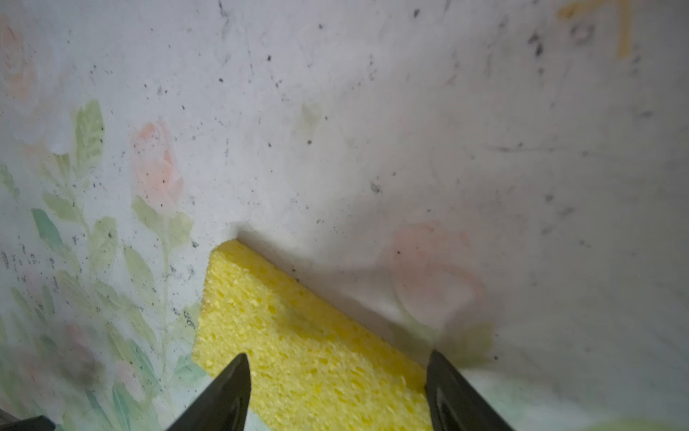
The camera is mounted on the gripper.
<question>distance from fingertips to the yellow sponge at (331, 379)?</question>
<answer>0.5 in.</answer>
